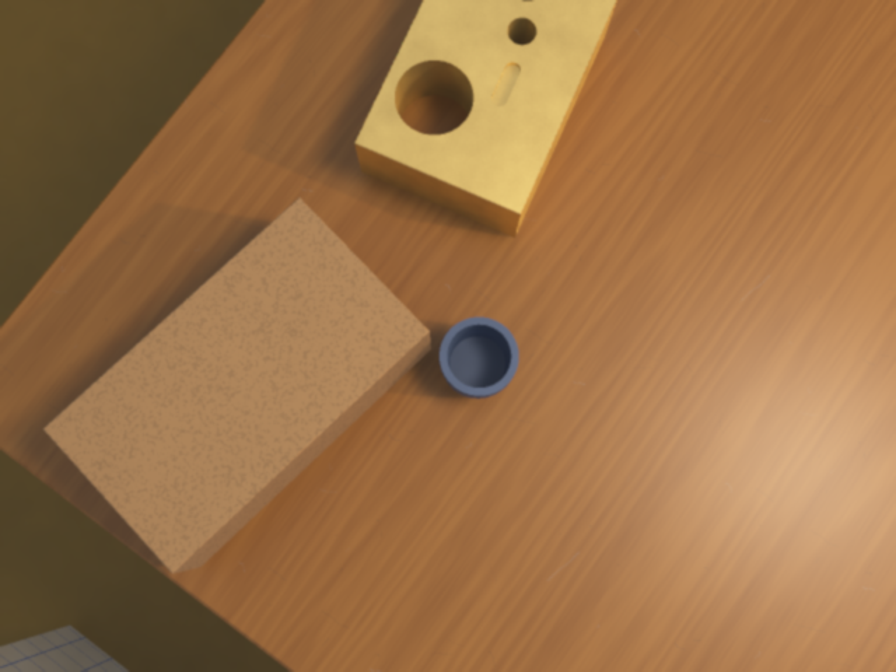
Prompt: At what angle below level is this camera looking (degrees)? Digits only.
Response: 81

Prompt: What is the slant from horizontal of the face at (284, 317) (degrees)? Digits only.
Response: 0

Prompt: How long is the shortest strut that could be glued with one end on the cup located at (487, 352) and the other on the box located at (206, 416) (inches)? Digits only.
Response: 0.3

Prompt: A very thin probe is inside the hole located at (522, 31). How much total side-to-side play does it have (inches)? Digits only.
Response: 0.7

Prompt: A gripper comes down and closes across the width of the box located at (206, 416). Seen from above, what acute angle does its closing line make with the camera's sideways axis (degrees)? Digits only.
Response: 45

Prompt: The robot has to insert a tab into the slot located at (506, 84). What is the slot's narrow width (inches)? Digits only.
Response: 0.4

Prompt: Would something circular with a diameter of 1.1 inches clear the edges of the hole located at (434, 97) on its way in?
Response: yes

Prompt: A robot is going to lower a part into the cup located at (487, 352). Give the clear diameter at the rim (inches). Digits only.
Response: 1.6

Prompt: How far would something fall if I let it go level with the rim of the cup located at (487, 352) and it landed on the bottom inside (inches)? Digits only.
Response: 1.4

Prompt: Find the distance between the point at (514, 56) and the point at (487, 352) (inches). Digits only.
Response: 7.5

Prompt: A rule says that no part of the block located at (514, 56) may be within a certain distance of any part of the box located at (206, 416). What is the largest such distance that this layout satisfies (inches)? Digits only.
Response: 2.0

